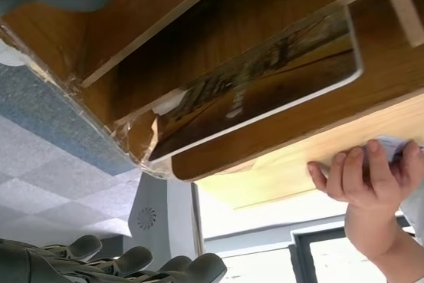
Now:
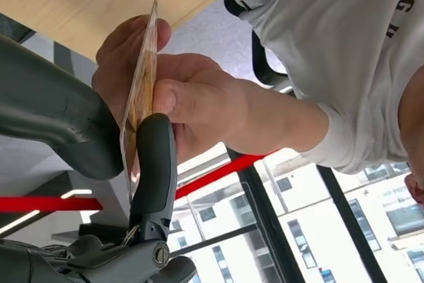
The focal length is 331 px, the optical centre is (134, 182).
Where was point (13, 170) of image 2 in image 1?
[73, 222]
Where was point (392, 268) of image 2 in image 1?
out of view
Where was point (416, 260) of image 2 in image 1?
out of view
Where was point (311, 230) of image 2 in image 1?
out of view
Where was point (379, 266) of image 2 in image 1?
out of view
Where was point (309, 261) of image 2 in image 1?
out of view
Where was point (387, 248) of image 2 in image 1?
out of view
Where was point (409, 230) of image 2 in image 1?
out of view
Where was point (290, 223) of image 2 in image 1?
out of view
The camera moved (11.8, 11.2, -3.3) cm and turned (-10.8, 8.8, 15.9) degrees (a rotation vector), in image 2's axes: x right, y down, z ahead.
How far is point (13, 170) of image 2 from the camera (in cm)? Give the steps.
In image 1: (73, 222)
Lens distortion: small
Corrected for the turn = (73, 222) rotated by (10.8, -8.8, -15.9) degrees = (25, 183)
Parallax in y = 183 - 170 = 13 px
Pixels from centre = 183 - 182 = 1 px
Depth = (focal length · move down - pixels from centre · move ahead) / parallax = (331 · 11.2 - 1 · (-3.3)) / 13 = (3707.2 - (-3.3)) / 13 = 3710.5 / 13 = 285.4 cm
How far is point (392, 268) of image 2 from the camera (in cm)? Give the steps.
In image 1: out of view, so can't triangulate
Estimated depth ≈ 282.1 cm
